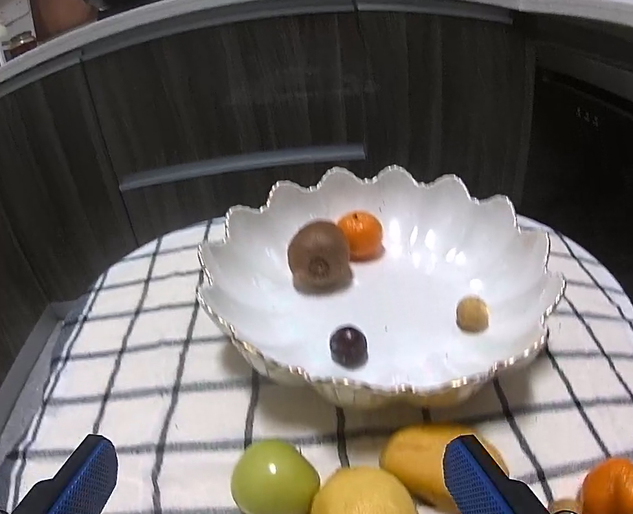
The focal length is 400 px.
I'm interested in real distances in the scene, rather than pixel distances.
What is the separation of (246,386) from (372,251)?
179 mm

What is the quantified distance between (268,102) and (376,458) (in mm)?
756

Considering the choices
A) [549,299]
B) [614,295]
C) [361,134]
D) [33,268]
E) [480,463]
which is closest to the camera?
[480,463]

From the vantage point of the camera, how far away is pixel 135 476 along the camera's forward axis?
0.691ft

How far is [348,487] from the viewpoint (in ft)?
0.532

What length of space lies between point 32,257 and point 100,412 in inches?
38.03

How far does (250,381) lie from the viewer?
0.918 feet

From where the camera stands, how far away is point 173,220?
943 mm

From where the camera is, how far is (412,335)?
0.301 m

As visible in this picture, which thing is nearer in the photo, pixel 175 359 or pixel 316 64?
pixel 175 359

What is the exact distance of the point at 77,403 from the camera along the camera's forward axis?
0.860 ft

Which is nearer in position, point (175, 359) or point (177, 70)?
point (175, 359)

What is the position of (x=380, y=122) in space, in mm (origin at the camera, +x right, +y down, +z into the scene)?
(144, -302, 846)

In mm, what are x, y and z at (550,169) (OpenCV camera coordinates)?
(519, -214, 765)

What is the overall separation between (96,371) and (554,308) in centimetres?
36.1

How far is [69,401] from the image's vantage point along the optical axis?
264mm

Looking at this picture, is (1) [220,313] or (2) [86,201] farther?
(2) [86,201]

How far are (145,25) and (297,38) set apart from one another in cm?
31.6

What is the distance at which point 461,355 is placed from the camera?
278mm

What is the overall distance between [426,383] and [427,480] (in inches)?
3.27

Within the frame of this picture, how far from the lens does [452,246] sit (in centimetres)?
37.8

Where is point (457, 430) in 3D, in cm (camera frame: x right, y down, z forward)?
(8.3, 9.6, 20.3)

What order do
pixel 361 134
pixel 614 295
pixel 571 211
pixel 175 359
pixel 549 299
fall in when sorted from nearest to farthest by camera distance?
pixel 549 299 → pixel 175 359 → pixel 614 295 → pixel 571 211 → pixel 361 134
